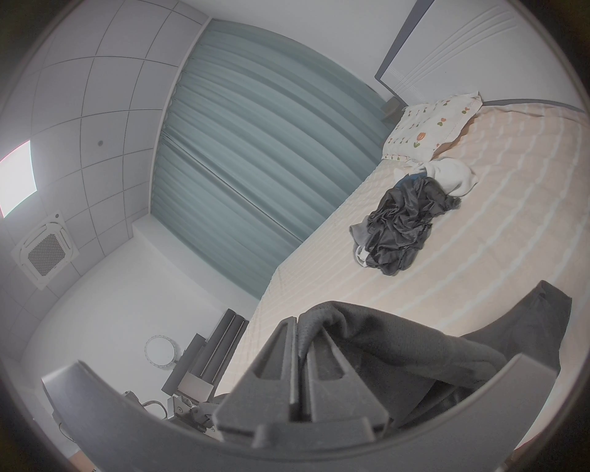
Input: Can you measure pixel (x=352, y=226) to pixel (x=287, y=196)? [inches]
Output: approximately 50.7 in
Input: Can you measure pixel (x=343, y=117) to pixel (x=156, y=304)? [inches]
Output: approximately 143.8 in
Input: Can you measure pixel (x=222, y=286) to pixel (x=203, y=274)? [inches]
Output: approximately 16.2 in
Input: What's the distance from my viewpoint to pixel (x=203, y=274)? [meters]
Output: approximately 2.584 m
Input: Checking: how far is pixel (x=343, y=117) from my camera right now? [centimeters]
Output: approximately 121.5 cm
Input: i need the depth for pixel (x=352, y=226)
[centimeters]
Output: approximately 56.0 cm
